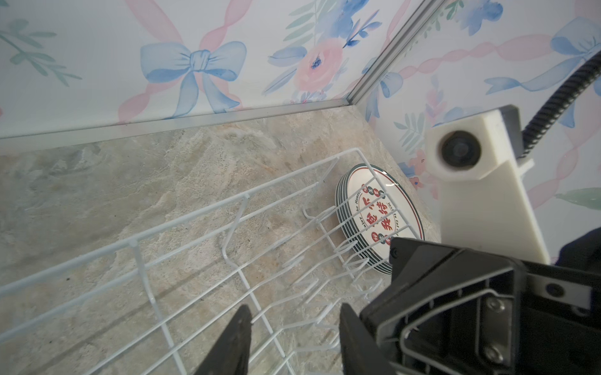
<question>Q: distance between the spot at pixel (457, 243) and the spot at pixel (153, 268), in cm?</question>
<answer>27</answer>
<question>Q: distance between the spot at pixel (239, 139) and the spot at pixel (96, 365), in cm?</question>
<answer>29</answer>
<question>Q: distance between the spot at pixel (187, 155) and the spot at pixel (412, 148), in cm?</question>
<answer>60</answer>
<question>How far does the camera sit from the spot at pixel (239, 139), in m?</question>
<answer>0.36</answer>
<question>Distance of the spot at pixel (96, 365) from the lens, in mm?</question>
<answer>169</answer>
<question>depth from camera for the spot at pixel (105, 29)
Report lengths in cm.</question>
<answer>21</answer>
